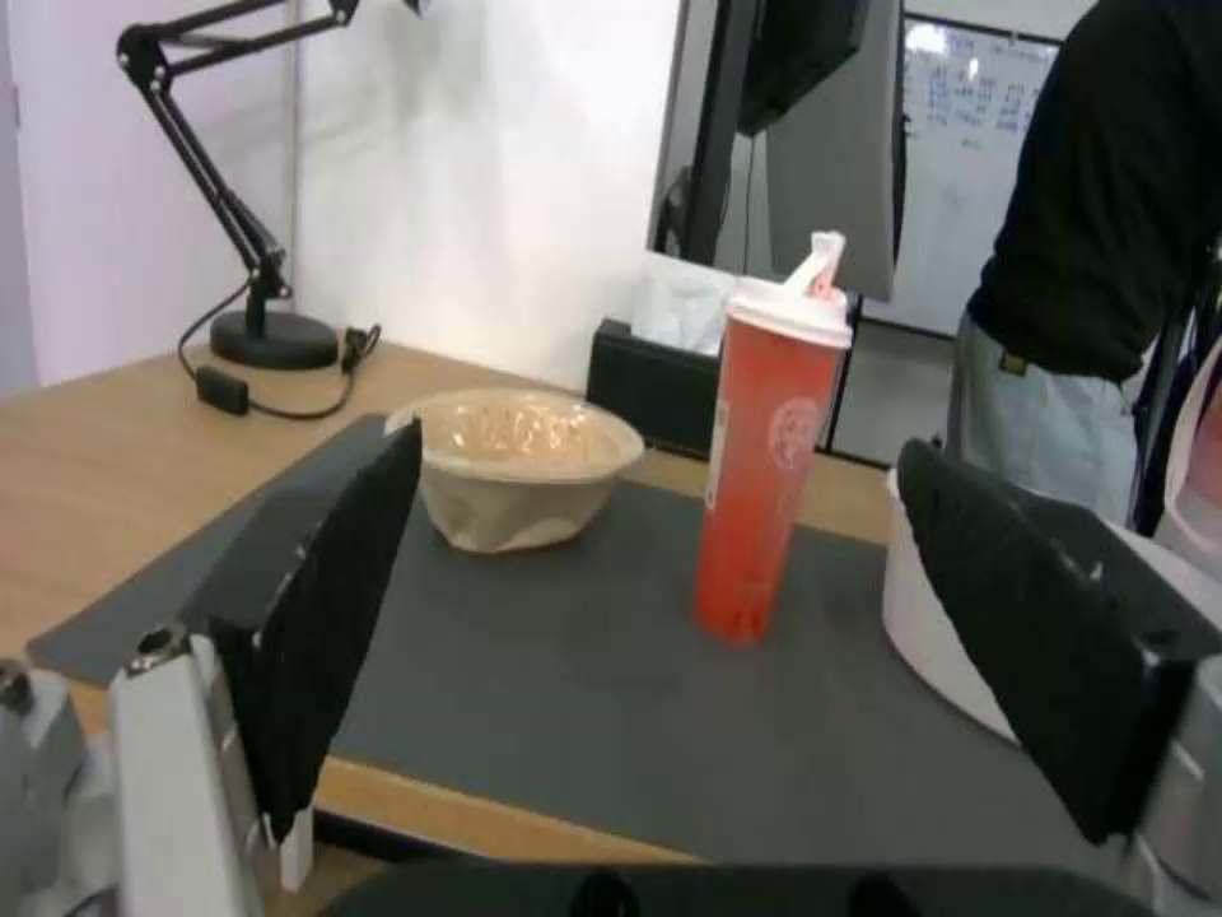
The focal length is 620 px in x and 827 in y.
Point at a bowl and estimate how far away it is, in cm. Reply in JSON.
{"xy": [490, 492], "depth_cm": 44.1}
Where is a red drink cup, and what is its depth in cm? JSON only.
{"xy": [787, 339], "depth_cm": 38.9}
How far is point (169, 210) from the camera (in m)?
0.936
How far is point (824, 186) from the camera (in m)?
1.982
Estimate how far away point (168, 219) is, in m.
0.939
